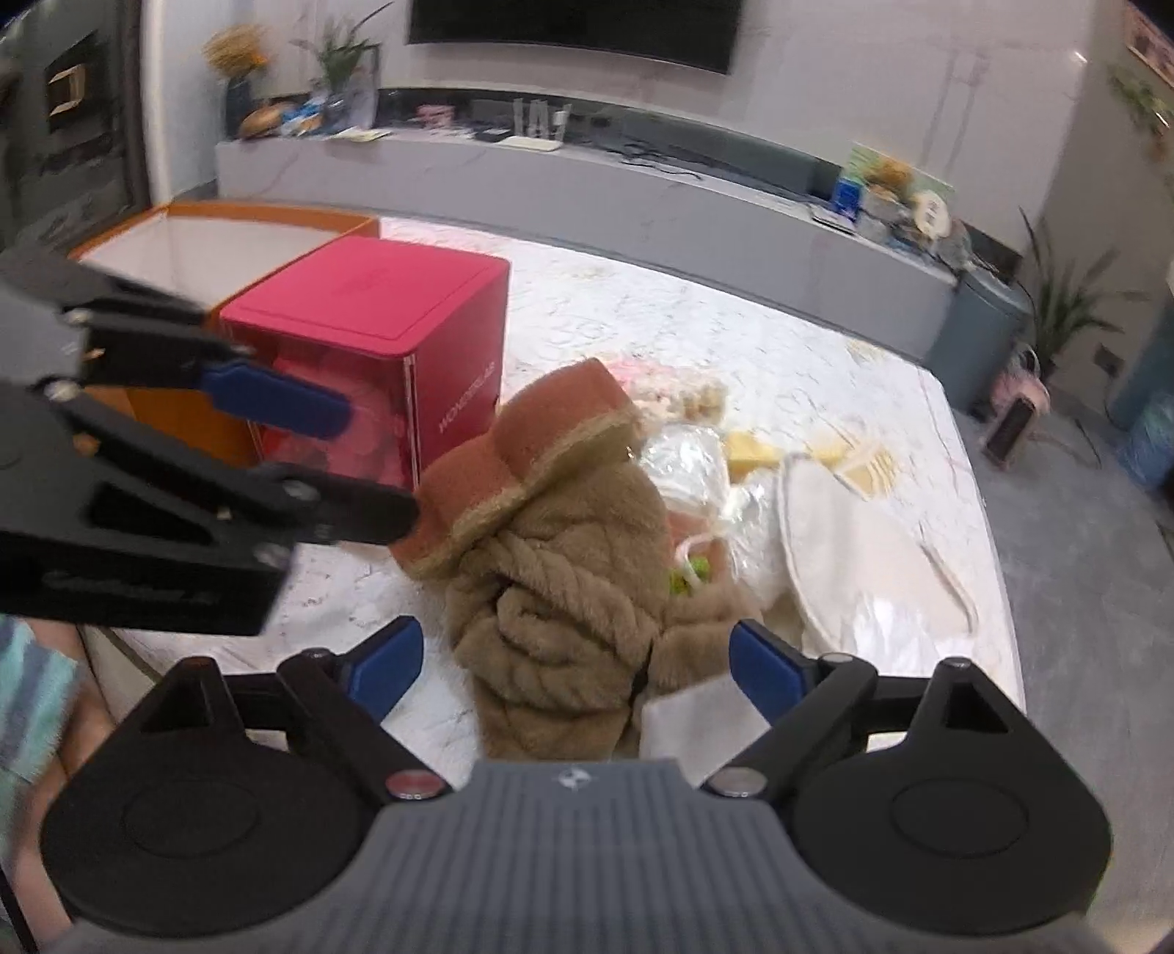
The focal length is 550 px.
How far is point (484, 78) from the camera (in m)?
1.558
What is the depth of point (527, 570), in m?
0.208
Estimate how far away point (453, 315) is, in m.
0.242
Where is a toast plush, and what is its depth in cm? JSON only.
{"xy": [534, 448], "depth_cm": 21.0}
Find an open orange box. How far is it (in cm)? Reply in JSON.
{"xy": [213, 244], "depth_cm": 37.9}
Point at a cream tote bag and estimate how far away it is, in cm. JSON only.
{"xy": [858, 558], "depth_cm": 26.5}
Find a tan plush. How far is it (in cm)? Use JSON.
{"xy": [572, 608], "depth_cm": 20.1}
